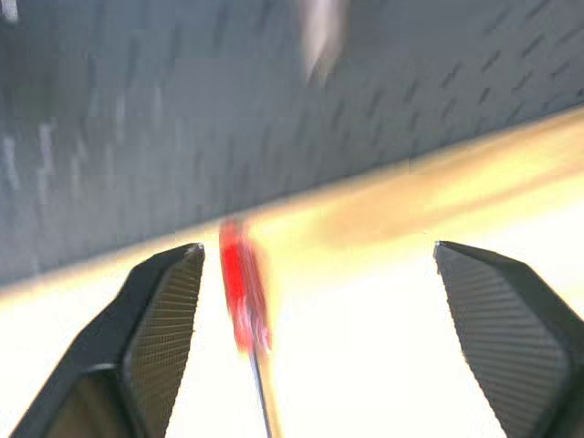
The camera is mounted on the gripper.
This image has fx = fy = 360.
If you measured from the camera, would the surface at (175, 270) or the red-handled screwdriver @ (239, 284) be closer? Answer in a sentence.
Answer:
Looking at the surface at (175, 270) and the red-handled screwdriver @ (239, 284), what sits nearer the lens is the surface at (175, 270).
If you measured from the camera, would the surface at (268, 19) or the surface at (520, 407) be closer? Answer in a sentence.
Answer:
Looking at the surface at (268, 19) and the surface at (520, 407), what sits nearer the lens is the surface at (520, 407).
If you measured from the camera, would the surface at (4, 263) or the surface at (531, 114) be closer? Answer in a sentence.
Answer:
Looking at the surface at (4, 263) and the surface at (531, 114), what sits nearer the lens is the surface at (531, 114).
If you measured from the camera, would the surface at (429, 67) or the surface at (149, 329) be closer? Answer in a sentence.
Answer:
Looking at the surface at (429, 67) and the surface at (149, 329), what sits nearer the lens is the surface at (149, 329).
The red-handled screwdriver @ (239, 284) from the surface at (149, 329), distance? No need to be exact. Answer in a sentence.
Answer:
The actual distance between the red-handled screwdriver @ (239, 284) and the surface at (149, 329) is close to 160 mm.
